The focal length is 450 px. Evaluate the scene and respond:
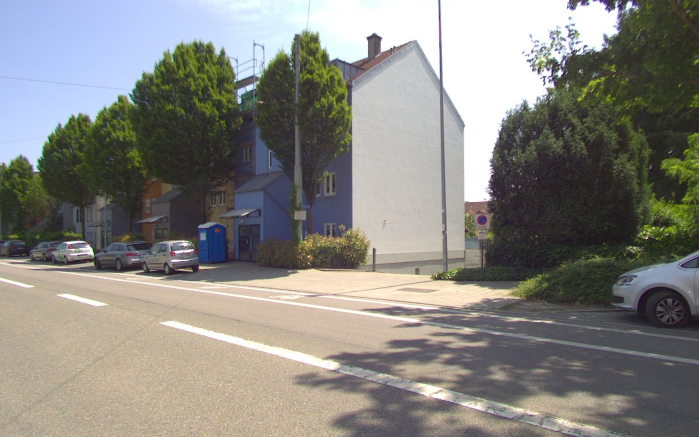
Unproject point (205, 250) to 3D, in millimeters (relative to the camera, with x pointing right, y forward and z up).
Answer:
(-8031, 25639, -1773)

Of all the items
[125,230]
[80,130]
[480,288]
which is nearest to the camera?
[480,288]

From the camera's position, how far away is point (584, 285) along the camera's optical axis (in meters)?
10.5

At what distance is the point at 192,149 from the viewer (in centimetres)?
2652

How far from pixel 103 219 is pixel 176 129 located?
20677mm

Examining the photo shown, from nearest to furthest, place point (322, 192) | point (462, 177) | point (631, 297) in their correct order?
point (631, 297), point (322, 192), point (462, 177)

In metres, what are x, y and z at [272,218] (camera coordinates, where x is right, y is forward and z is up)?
(-4.23, 25.36, 0.00)

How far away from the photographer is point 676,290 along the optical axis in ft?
25.2

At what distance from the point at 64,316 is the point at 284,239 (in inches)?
682

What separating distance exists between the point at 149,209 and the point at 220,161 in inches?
670

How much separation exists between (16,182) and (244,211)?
145 feet

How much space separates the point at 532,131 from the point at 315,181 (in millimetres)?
10628

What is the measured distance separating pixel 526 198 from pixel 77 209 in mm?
52558

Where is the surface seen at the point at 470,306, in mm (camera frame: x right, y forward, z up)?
(2746, 10210, -1955)

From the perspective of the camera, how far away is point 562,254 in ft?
48.5

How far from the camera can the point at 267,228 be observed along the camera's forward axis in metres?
25.1

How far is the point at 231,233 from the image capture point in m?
31.8

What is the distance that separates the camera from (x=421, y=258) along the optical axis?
28115 mm

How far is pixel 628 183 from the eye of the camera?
13.5 meters

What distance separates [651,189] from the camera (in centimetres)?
1564

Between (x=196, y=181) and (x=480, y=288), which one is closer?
(x=480, y=288)

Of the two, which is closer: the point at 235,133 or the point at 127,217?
the point at 235,133

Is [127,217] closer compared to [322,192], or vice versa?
[322,192]
